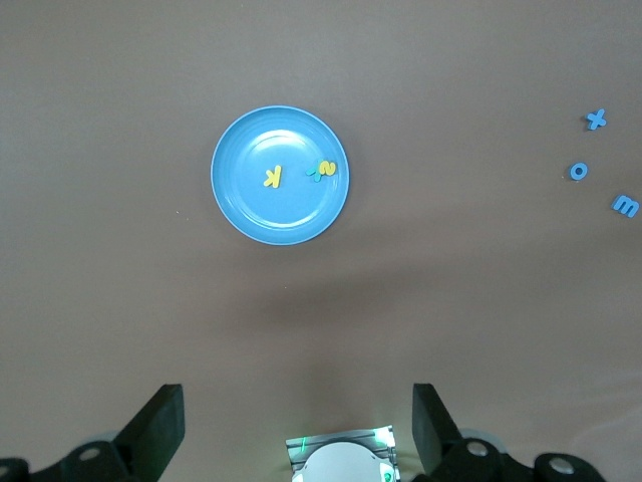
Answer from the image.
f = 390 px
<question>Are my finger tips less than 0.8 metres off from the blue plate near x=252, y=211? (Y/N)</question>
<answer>Y</answer>
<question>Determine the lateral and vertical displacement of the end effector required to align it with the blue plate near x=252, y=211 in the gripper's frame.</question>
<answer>0.099 metres left / 0.076 metres up</answer>
